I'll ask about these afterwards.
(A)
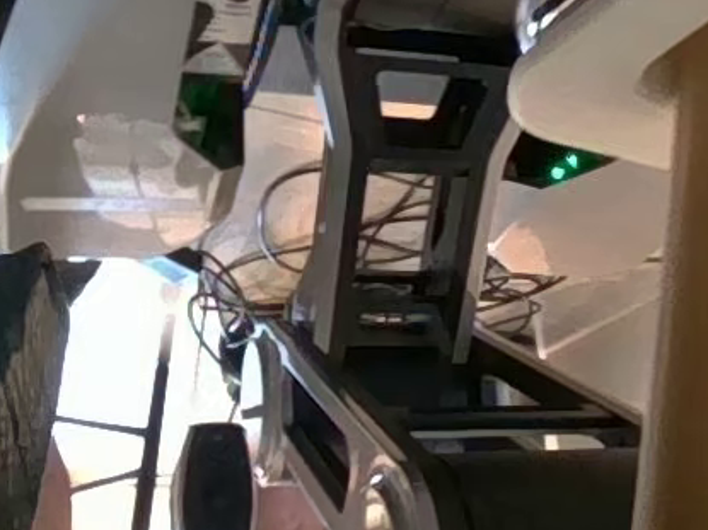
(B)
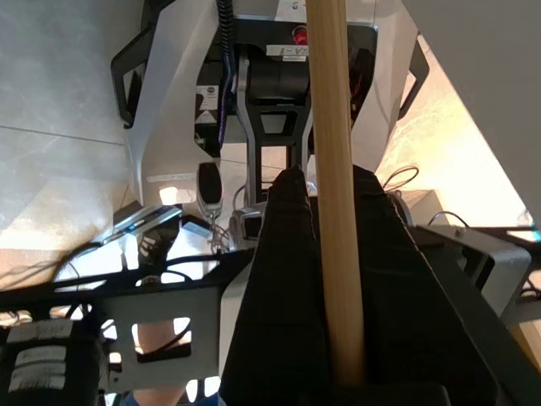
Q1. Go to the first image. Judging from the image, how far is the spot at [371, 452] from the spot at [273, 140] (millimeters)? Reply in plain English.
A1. They're about 723 millimetres apart.

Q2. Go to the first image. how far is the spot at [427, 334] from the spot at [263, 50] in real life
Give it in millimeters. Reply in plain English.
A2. Just about 227 millimetres.

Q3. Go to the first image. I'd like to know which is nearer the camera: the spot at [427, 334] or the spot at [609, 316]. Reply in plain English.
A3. That's the spot at [427, 334].

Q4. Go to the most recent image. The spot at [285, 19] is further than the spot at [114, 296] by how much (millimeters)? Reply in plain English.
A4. Approximately 265 millimetres.

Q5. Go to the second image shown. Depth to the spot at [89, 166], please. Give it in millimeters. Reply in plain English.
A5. The camera is 1171 millimetres from the spot at [89, 166].

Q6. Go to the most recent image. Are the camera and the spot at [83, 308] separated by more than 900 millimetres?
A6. No

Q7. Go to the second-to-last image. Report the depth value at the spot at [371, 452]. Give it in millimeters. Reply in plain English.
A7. Roughly 528 millimetres from the viewpoint.

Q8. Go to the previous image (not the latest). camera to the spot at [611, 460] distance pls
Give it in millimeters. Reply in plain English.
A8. 511 millimetres or so.

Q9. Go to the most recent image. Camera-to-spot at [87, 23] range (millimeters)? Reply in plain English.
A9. About 851 millimetres.

